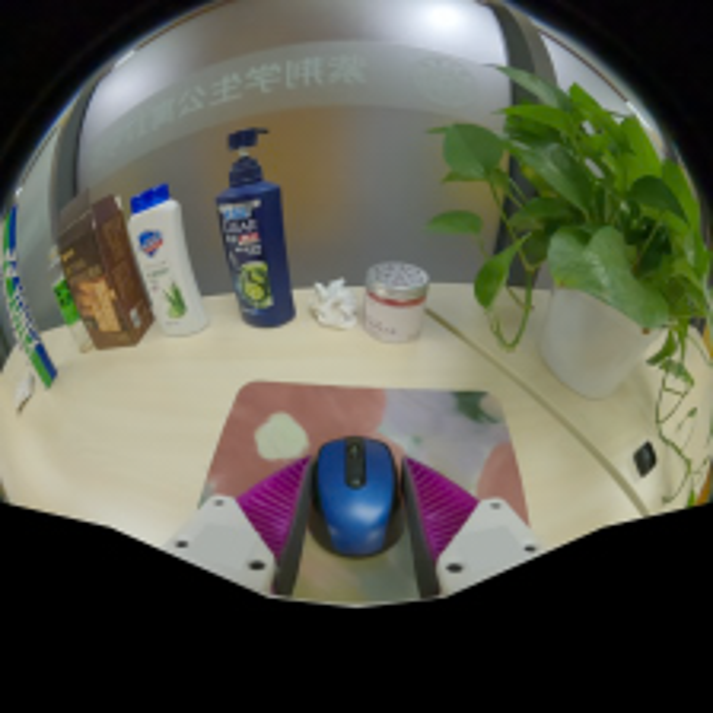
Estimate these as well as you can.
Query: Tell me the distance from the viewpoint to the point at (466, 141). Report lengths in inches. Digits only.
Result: 7.6
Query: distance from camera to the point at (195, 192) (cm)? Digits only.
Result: 36.1
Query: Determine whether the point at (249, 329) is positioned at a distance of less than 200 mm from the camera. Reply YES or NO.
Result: NO
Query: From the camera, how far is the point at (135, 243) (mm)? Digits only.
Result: 229
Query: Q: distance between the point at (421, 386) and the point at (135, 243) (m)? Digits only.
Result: 0.370
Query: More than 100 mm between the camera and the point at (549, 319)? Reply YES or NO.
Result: YES
